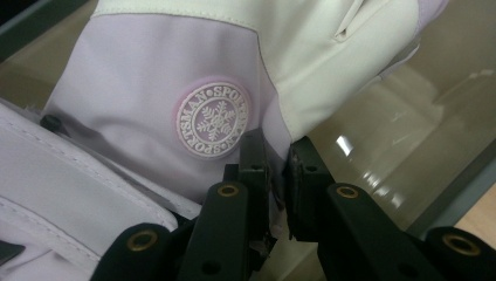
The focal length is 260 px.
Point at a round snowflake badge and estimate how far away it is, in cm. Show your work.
Location: (214, 109)
Edge pixels: (194, 153), (229, 83)
Size in pixels = √((229 − 194)² + (153 − 83)²) = 78 px
Actual size ≈ 2.8 cm
Distance = focal length × actual size / size in pixels = 260 × 2.8 / 78 = 9.3 cm
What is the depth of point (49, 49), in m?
0.144
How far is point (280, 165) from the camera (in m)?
0.097
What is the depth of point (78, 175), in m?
0.082
